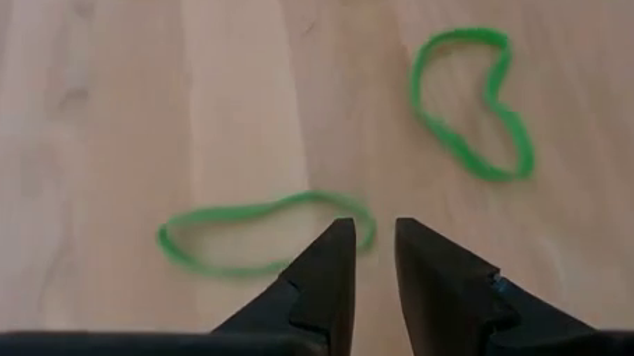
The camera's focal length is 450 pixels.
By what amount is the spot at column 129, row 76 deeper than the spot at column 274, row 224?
3.8 cm
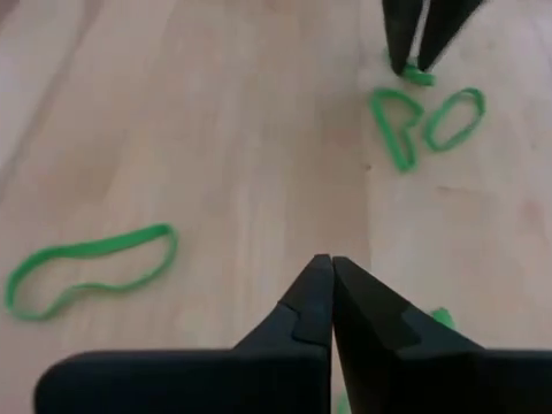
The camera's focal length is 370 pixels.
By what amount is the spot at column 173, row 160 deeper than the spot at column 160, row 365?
17.6 cm
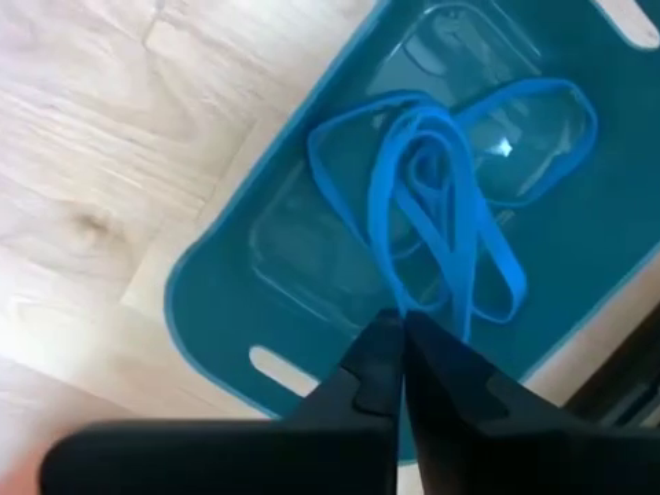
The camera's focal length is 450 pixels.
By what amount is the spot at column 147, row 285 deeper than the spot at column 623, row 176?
4.4 cm
